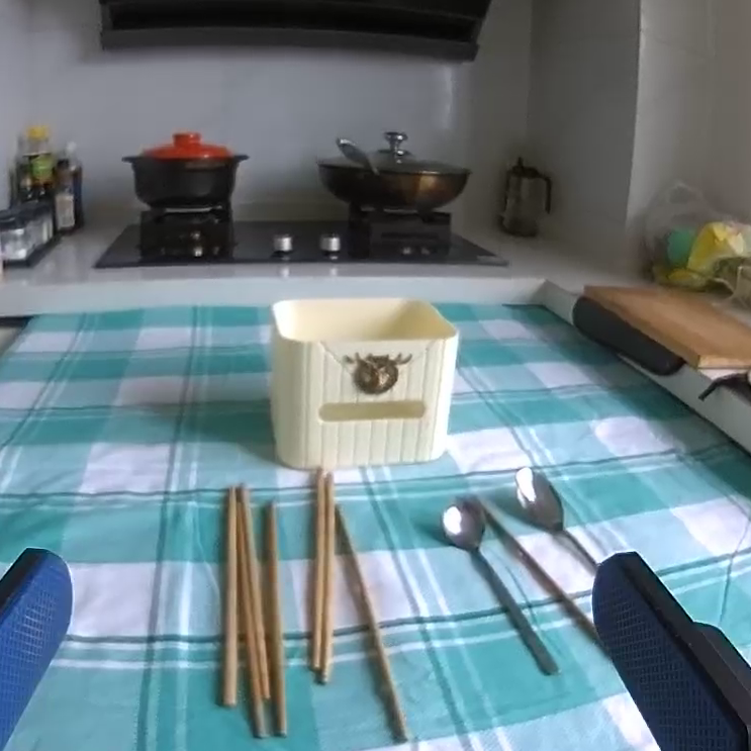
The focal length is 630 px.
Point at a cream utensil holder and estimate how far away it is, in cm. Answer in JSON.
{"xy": [364, 372], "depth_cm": 53.5}
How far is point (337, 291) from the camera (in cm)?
100.0
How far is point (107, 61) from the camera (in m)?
1.29
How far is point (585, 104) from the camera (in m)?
1.22
